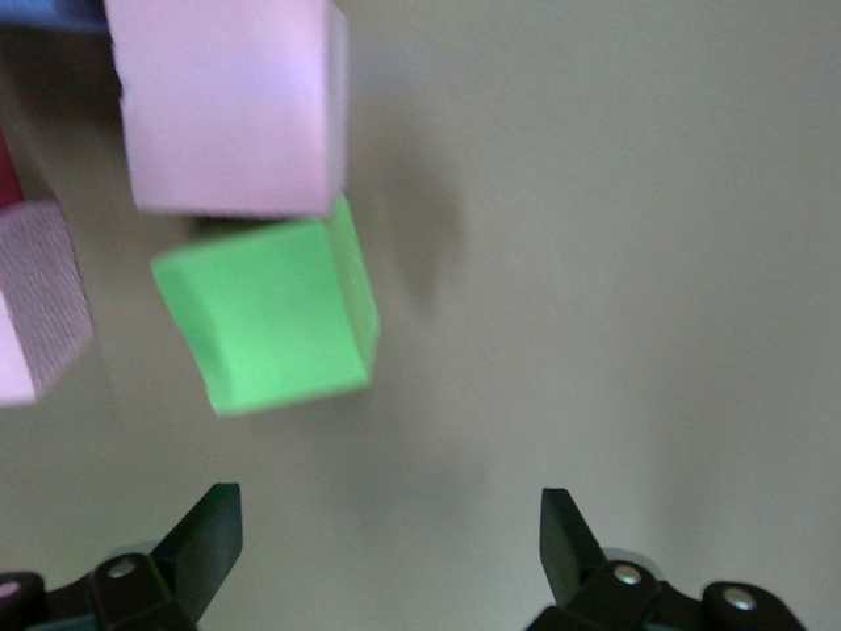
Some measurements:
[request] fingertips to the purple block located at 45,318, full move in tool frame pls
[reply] That's 0.135 m to the left, 0.060 m up and 0.035 m forward.
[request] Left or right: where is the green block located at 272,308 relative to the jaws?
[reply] Pretty sure it's left.
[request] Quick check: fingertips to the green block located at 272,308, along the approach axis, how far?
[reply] Estimated 0.013 m.
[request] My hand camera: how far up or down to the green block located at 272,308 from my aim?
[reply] The green block located at 272,308 is 0.066 m up.
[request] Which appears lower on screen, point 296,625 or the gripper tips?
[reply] Point 296,625 is lower in the picture.
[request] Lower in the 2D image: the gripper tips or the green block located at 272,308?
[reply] In the 2D image, the gripper tips appear lower than the green block located at 272,308.
